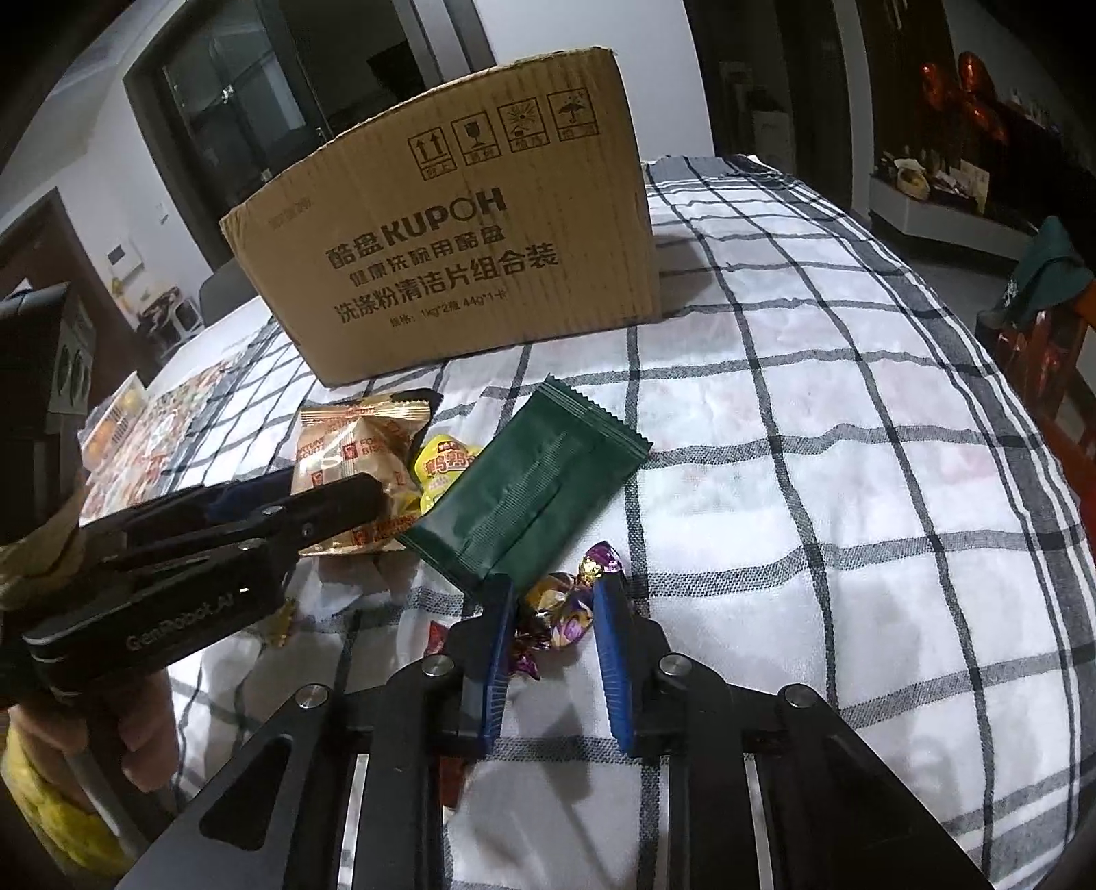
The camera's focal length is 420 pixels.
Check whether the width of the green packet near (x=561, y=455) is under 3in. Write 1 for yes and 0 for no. 1
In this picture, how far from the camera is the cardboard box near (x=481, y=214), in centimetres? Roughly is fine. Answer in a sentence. In this image, the depth of the cardboard box near (x=481, y=214) is roughly 17cm.
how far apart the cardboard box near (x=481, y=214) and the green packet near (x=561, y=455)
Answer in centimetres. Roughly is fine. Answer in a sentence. The Euclidean distance from the cardboard box near (x=481, y=214) to the green packet near (x=561, y=455) measures 12cm.
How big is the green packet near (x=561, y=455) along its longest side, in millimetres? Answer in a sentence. The length of the green packet near (x=561, y=455) is about 86mm.
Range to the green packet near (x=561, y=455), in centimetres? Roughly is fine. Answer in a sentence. From where the picture was taken, the green packet near (x=561, y=455) is about 16cm away.
